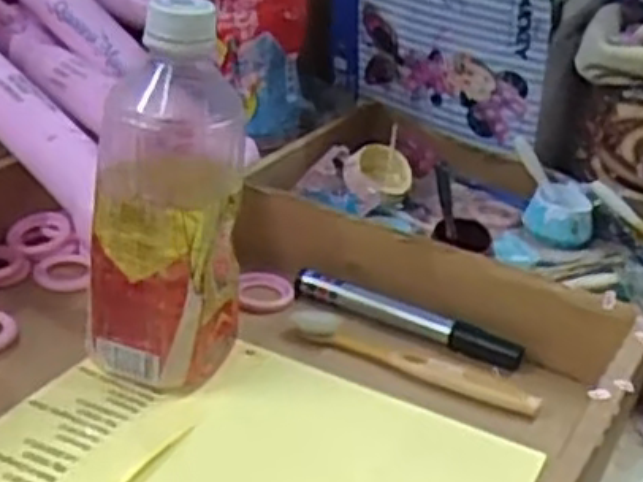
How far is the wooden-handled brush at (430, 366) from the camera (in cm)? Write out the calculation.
Opposite edges: (291, 317), (540, 407)
Real size across the view ≈ 14.0 cm
Size in pixels = √((540 − 291)² + (407 − 317)²) = 265 px
Focal length ≈ 990 px
Depth = focal length × real size / size in pixels = 990 × 14.0 / 265 = 52.3 cm
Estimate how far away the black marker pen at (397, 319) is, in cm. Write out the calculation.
Opposite edges: (296, 276), (522, 359)
Real size across the view ≈ 13.6 cm
Size in pixels = √((522 − 296)² + (359 − 276)²) = 241 px
Depth = focal length × real size / size in pixels = 990 × 13.6 / 241 = 55.9 cm
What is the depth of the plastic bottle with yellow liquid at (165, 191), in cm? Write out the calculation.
Opposite edges: (178, 0), (160, 390)
Real size across the view ≈ 18.9 cm
Size in pixels = √((178 − 160)² + (390 − 0)²) = 390 px
Depth = focal length × real size / size in pixels = 990 × 18.9 / 390 = 48.0 cm
